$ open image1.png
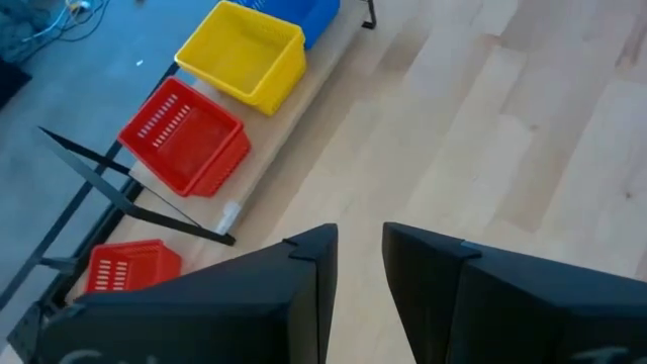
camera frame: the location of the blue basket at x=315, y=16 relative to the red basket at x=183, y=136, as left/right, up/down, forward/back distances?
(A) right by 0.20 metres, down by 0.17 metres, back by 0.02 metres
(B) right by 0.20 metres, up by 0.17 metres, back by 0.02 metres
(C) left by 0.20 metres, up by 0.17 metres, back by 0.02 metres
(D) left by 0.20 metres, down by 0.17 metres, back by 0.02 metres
(B)
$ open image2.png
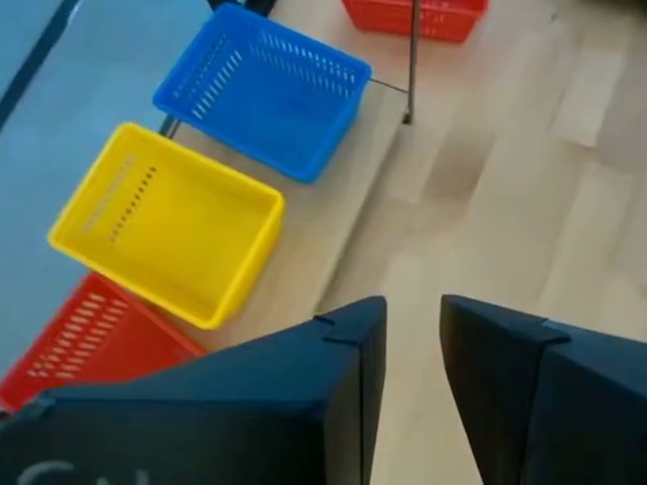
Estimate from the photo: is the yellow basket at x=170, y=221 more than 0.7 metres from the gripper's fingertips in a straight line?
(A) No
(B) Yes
(A)
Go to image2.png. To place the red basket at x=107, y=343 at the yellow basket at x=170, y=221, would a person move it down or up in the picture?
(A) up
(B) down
(A)
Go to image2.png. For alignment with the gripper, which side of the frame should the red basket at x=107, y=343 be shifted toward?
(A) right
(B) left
(A)
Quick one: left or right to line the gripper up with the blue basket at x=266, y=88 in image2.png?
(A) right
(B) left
(B)
